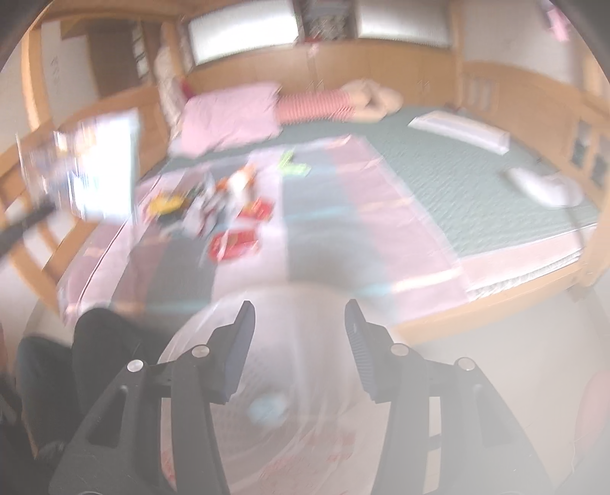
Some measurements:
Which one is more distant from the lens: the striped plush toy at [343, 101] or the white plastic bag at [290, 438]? the striped plush toy
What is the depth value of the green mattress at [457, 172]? roughly 573 mm
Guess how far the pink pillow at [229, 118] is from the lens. roughly 973 mm
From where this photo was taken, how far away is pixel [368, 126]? roughly 944 mm
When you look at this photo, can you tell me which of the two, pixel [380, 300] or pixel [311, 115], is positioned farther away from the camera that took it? pixel [311, 115]
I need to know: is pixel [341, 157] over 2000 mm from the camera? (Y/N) N
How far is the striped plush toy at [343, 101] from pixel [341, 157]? roughly 612 mm
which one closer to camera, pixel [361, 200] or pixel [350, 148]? pixel [361, 200]
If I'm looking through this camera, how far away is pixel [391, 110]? roughly 1059 mm
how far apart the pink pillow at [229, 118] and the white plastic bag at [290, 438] roughly 1194 mm
